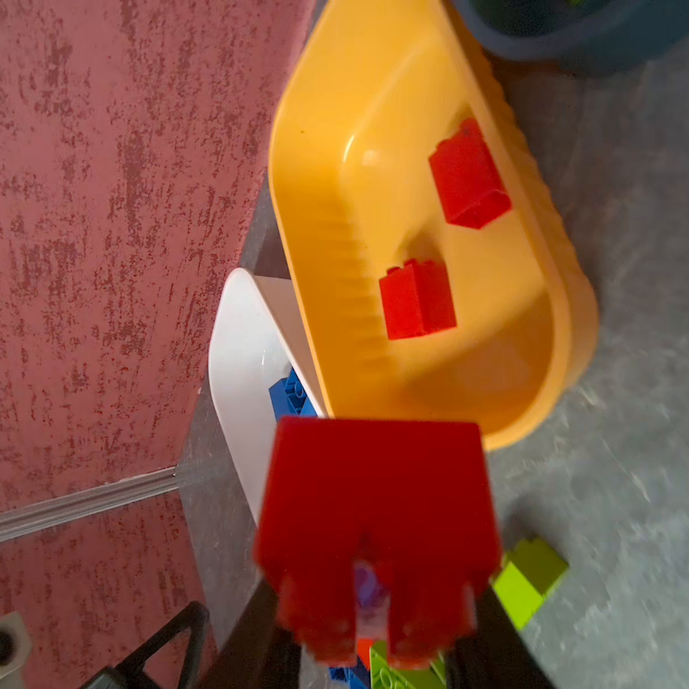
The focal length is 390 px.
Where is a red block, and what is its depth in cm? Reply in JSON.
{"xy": [416, 297], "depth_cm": 22.9}
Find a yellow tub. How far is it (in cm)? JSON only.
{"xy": [393, 70], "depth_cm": 26.2}
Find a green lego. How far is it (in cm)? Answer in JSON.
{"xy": [535, 568], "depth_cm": 19.9}
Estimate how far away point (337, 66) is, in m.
0.254
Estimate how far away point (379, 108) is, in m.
0.281
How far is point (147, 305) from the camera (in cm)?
52.2
